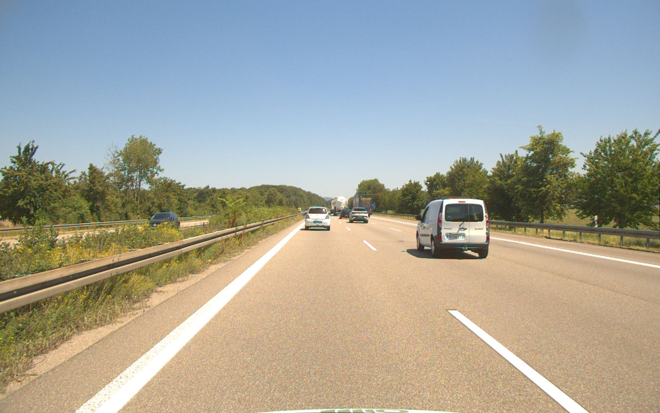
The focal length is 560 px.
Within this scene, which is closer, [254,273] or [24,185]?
[254,273]

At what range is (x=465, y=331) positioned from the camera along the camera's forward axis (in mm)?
6981

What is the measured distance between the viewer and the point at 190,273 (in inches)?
498

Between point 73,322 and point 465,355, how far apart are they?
189 inches

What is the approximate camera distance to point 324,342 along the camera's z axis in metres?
6.36

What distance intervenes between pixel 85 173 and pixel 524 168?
157ft

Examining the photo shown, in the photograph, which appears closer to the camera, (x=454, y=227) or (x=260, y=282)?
(x=260, y=282)

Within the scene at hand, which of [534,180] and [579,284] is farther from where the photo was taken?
[534,180]

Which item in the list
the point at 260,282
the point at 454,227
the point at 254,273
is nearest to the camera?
the point at 260,282

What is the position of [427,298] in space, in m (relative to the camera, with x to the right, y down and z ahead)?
(1.59, 1.56, 9.54)

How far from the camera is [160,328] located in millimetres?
7009

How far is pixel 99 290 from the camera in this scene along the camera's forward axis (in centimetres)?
828

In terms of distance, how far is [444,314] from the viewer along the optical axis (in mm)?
8200

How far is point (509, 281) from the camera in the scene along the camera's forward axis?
11945mm

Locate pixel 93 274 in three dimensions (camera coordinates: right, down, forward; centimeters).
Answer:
(-341, 96, 782)

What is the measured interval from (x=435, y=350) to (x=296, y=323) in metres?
2.16

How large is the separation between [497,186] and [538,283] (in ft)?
138

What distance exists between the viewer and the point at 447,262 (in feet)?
52.4

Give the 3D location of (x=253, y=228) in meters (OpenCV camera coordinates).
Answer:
(-3.78, 1.13, 25.71)

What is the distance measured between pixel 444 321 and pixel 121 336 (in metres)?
4.14

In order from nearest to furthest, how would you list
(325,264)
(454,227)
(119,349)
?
(119,349), (325,264), (454,227)

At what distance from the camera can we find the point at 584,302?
923 cm

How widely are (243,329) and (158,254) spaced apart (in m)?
4.55
